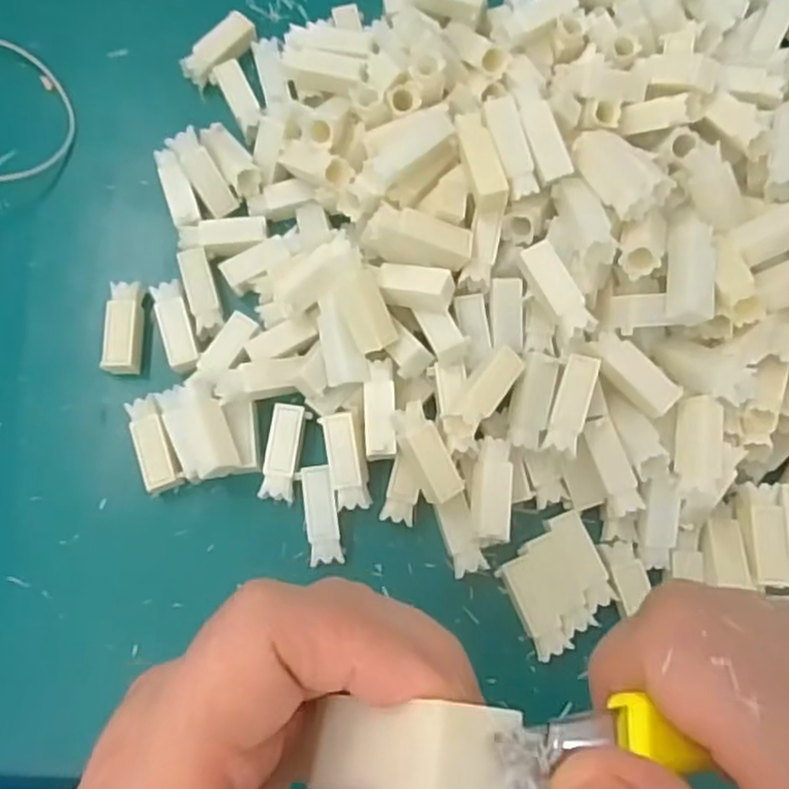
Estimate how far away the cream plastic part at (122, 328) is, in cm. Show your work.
Opposite edges: (127, 283), (119, 374)
True span ≈ 6.3 cm
Apparent span = √((127 - 119)² + (374 - 283)²) = 91 px
Focal length ≈ 730 px
Distance = focal length · true span / apparent span = 730 · 6.3 / 91 = 50.5 cm
